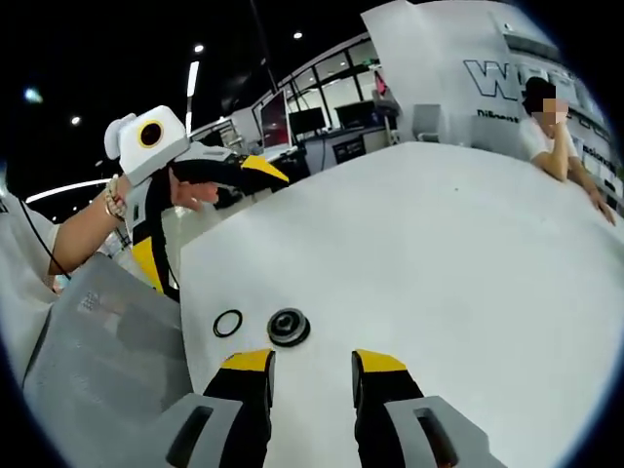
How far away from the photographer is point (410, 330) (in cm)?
17.1

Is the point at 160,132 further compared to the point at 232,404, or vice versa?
the point at 160,132

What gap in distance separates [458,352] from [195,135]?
604.5cm

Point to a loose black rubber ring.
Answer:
[226,323]

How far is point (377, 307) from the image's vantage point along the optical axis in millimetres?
205

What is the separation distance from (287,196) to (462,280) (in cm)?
51.2

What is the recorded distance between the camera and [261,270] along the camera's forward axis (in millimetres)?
318

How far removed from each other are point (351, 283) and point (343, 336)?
0.243 feet

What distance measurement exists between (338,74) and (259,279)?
3976 millimetres

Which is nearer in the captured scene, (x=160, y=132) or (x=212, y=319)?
(x=160, y=132)

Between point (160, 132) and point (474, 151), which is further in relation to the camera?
point (474, 151)

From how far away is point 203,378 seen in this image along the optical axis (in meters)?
0.176

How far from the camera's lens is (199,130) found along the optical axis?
4.144 m

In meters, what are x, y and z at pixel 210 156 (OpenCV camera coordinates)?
(-0.106, -0.096, 0.175)

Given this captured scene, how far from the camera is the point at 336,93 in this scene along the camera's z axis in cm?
296.5

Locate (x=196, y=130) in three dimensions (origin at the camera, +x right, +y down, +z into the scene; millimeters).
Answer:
(-3099, -3174, 4113)

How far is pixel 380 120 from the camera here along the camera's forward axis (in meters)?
1.996

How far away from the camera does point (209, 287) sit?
12.58 inches
